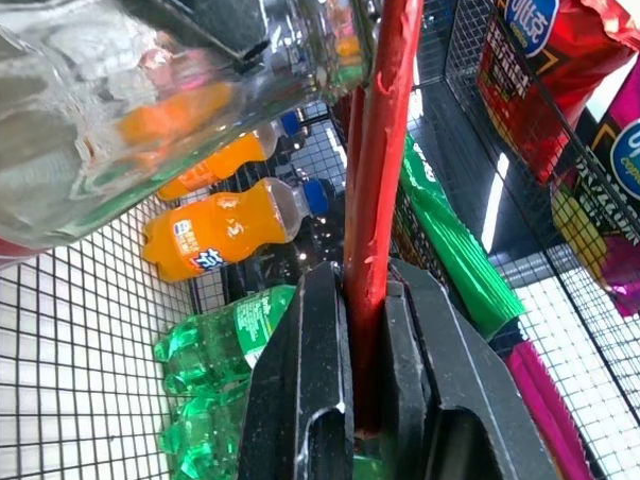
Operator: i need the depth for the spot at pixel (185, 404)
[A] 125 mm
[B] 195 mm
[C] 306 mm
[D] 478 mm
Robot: C
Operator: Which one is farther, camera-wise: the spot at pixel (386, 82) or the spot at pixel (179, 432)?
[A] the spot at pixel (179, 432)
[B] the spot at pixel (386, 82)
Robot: A
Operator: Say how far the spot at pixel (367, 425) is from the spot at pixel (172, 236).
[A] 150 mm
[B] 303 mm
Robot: B
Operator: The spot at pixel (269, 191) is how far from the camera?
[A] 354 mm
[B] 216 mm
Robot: A
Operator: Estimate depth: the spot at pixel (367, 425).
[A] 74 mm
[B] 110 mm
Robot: A
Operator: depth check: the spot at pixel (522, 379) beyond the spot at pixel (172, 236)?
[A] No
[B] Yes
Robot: A
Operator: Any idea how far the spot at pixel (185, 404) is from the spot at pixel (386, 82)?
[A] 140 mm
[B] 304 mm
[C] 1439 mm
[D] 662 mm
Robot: B
